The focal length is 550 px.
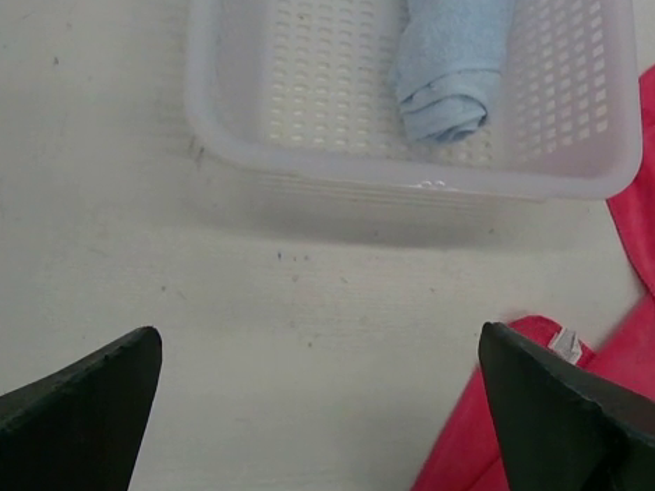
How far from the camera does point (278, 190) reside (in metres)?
0.380

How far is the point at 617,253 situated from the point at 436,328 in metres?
0.164

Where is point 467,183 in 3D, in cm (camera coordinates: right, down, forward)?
(7.6, -3.4, 29.3)

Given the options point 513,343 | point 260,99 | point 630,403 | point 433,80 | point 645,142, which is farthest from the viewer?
point 645,142

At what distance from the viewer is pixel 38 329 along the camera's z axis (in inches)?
13.29

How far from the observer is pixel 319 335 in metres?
0.365

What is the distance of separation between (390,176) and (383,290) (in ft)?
0.378

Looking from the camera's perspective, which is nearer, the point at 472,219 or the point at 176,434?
the point at 176,434

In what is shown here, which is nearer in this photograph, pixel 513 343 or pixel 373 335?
pixel 513 343

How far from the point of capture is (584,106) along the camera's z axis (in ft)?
1.134

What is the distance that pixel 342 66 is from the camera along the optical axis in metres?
0.403

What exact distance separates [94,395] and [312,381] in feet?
0.850

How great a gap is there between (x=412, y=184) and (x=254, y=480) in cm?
20.8

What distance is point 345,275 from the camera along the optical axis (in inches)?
14.82

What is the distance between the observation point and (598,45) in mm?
340

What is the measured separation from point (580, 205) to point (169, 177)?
0.308m

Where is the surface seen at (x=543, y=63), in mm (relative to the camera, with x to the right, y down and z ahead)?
(156, -132, 384)

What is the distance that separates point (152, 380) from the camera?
143 mm

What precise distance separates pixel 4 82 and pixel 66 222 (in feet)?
0.337

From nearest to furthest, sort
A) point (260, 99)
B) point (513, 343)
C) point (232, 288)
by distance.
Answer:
point (513, 343)
point (232, 288)
point (260, 99)

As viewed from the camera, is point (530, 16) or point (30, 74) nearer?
point (30, 74)

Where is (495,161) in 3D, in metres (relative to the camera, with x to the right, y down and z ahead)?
(0.128, -0.064, 0.409)

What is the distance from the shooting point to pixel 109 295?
1.143 feet
